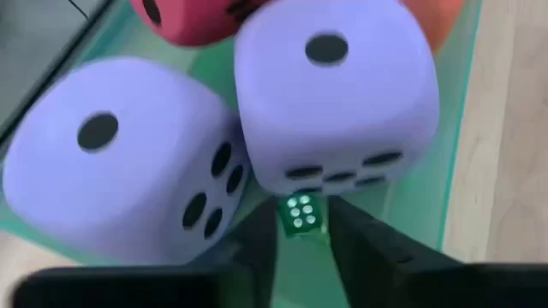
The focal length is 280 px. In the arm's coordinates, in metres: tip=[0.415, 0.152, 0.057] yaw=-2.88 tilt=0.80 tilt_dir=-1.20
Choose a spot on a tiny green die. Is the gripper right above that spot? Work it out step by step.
Tiny green die: pixel (299, 213)
Where the gripper would land: (301, 205)
Offset right in the picture ≈ -0.001 m
Offset up in the picture ≈ -0.005 m
Picture right, in the arm's axes = (cos(yaw), sin(yaw)) = (cos(-2.88), sin(-2.88)) = (-0.966, -0.259)
Picture up, in the arm's axes = (-sin(yaw), cos(yaw)) = (0.259, -0.966)
Move = offset right × picture right + offset up × picture up = -0.001 × (-0.966, -0.259) + (-0.005) × (0.259, -0.966) = (0.000, 0.005) m
New position = tip + move = (0.415, 0.152) + (0.000, 0.005) = (0.415, 0.157) m
Length of the move = √(0.000² + 0.005²) = 0.005 m
Lined up (within 0.02 m)? 0.005 < 0.02, so yes
